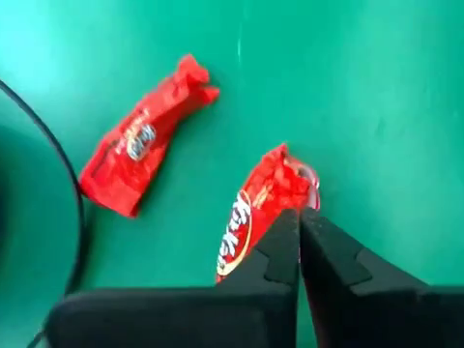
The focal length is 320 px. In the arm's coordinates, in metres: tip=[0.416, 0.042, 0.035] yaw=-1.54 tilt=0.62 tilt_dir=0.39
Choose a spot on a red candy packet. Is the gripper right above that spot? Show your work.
Red candy packet: pixel (246, 209)
Going straight down, the gripper lands at: (306, 229)
Error right in the picture: about -0.023 m
Error up in the picture: about 0.008 m
Picture right, in the arm's axes = (cos(yaw), sin(yaw)) = (cos(-1.54), sin(-1.54)) = (0.031, -1.000)
Picture up, in the arm's axes = (-sin(yaw), cos(yaw)) = (1.000, 0.031)
Move = error right * picture right + error up * picture up = -0.023 * (0.031, -1.000) + 0.008 * (1.000, 0.031) = (0.007, 0.023) m
Target = tip + move = (0.416, 0.042) + (0.007, 0.023) = (0.423, 0.065) m
Distance to move = sqrt(0.007^2 + 0.023^2) = 0.024 m
Lined up (within 0.02 m)? 0.024 >= 0.02, so no
